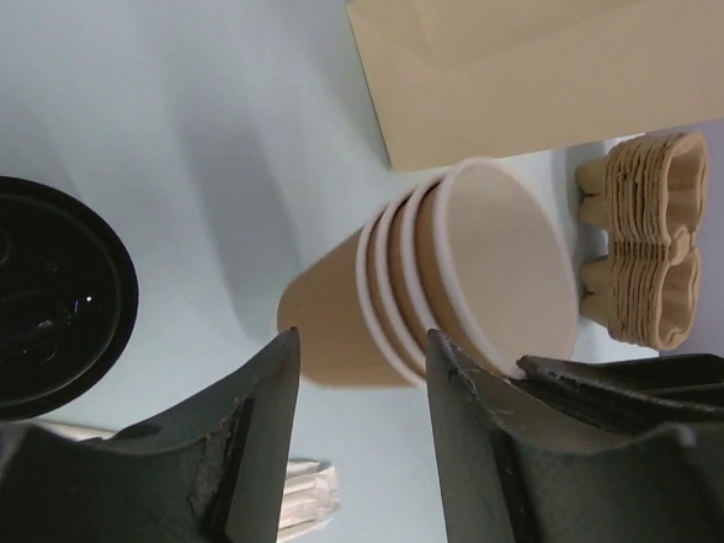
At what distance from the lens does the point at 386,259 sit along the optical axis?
179mm

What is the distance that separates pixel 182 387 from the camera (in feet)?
0.844

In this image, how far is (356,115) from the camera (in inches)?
12.45

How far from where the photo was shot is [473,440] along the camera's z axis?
0.270 feet

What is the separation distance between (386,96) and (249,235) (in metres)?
0.129

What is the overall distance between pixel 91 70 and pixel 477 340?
0.205 meters

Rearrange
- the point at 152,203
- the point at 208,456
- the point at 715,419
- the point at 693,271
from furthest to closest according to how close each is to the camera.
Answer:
the point at 693,271 > the point at 152,203 > the point at 715,419 > the point at 208,456

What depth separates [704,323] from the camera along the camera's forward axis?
0.734 m

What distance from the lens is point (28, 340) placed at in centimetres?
19.5

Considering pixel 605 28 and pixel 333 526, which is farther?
pixel 333 526

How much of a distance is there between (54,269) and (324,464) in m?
0.209

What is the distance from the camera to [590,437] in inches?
2.66

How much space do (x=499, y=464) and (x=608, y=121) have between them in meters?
0.208

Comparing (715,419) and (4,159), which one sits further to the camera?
(4,159)

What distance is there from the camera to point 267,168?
0.279m

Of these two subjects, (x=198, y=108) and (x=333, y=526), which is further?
(x=333, y=526)

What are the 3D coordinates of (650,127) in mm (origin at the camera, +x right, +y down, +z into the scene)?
(128, -64, 212)

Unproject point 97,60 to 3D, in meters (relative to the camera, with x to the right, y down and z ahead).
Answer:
(-0.120, -0.095, 0.220)

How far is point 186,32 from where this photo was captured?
9.59 inches

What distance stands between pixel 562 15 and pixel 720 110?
3.12 inches

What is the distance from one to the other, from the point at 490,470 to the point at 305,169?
248 mm

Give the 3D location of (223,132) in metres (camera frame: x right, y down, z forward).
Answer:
(-0.074, -0.075, 0.261)

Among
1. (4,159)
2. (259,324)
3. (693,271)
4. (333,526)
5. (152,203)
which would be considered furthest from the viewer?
(693,271)
